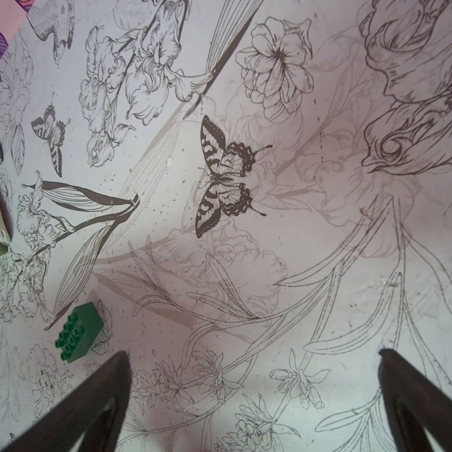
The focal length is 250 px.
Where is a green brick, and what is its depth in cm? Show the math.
Pixel: (82, 327)
Edge pixels: (62, 359), (94, 306)
Span in pixels = √((94 − 62)² + (359 − 306)²) = 62 px
True span ≈ 6.7 cm
Depth = focal length × true span / span in pixels = 250 × 6.7 / 62 = 27.0 cm
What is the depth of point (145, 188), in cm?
24.2
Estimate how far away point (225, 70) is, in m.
0.191
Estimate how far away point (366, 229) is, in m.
0.153
